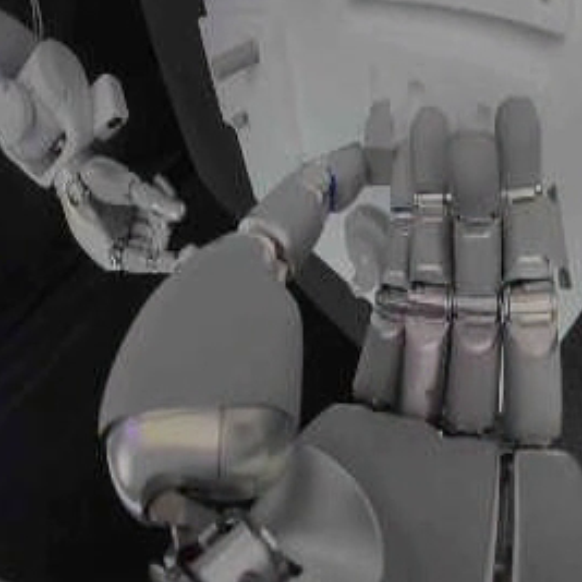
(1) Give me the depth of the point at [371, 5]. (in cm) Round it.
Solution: Its depth is about 13cm.
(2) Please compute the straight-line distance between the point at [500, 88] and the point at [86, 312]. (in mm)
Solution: Straight line: 1394mm.
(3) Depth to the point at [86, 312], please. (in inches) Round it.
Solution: The depth is 44in.
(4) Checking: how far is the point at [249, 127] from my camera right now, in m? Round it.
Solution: About 0.29m from the camera.
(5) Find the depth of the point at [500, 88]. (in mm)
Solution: Estimated at 95mm.
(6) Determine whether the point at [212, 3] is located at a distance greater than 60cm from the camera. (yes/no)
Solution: no
